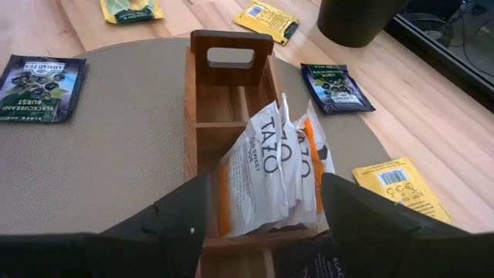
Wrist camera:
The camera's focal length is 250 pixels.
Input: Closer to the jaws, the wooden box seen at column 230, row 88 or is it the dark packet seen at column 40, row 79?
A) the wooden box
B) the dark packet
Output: A)
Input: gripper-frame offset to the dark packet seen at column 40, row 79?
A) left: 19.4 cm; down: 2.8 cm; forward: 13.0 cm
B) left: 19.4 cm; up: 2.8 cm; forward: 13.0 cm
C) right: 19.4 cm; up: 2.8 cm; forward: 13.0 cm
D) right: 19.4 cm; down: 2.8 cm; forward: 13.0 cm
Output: B)
